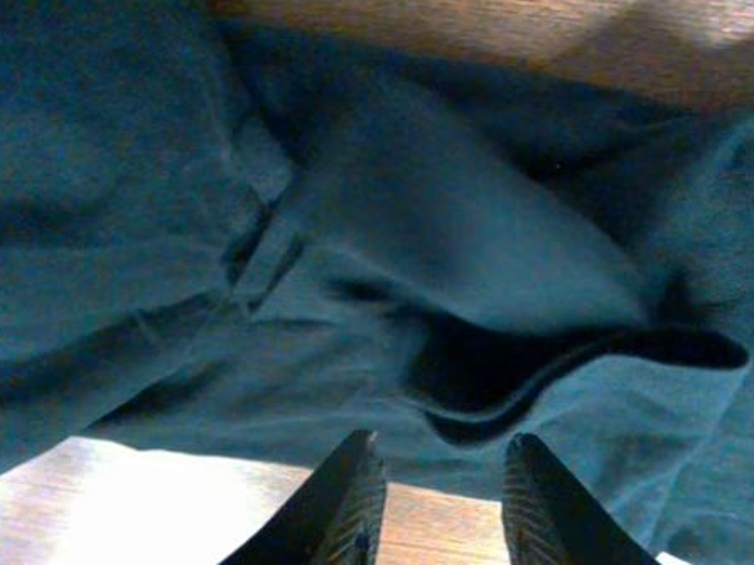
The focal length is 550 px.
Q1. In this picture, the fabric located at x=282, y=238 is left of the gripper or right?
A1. It's left for the fabric located at x=282, y=238.

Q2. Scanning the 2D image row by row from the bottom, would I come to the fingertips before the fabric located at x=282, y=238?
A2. Yes.

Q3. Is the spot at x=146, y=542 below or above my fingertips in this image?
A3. In the image, the spot at x=146, y=542 is below the fingertips.

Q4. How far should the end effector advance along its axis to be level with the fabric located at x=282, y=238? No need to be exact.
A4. 0.07 m along the approach axis.

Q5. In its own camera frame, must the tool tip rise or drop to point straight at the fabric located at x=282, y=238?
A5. Go up to aim at the fabric located at x=282, y=238.

